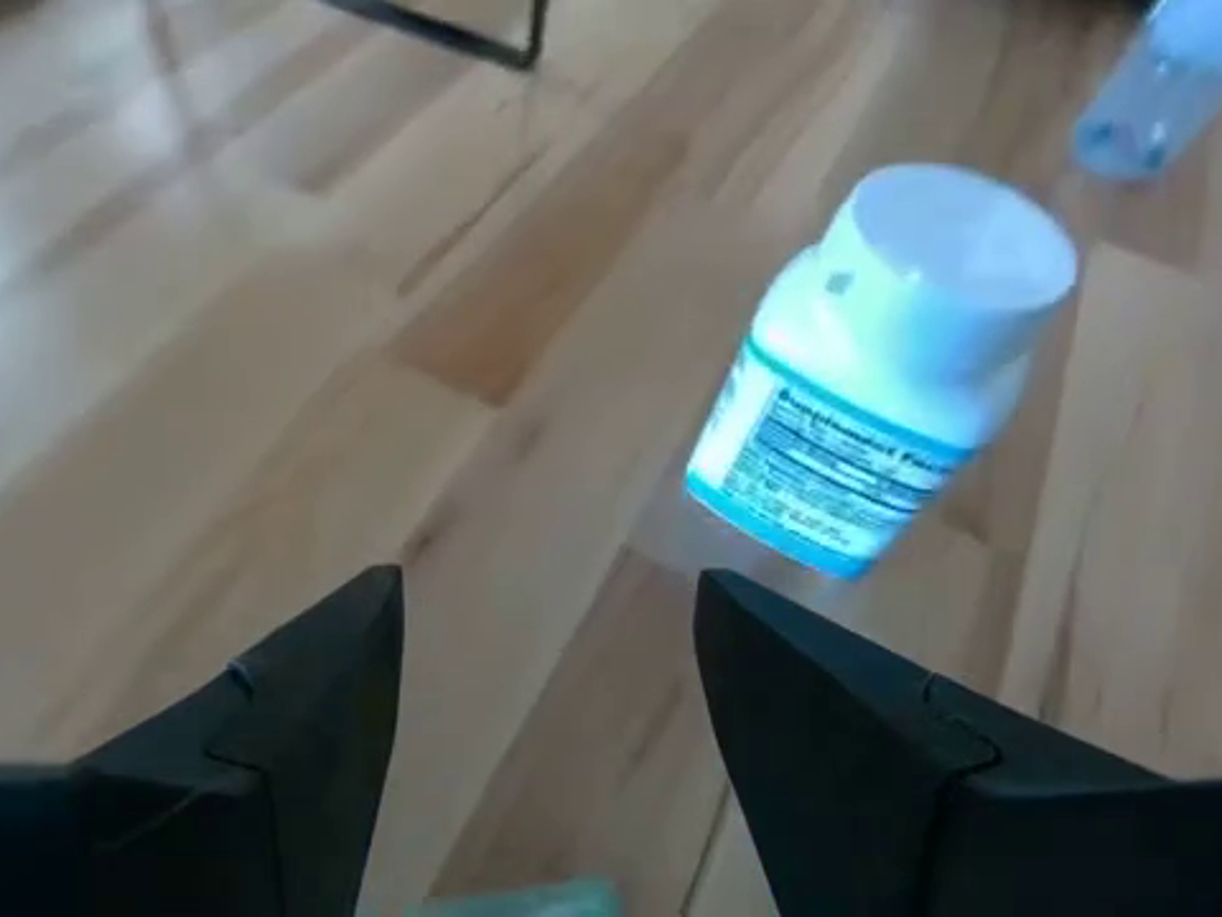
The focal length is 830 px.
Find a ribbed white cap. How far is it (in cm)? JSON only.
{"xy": [950, 258], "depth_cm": 13.8}
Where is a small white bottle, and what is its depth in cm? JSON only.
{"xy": [877, 378], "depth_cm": 14.8}
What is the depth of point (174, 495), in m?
0.199
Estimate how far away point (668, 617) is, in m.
0.188
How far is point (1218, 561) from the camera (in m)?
0.203
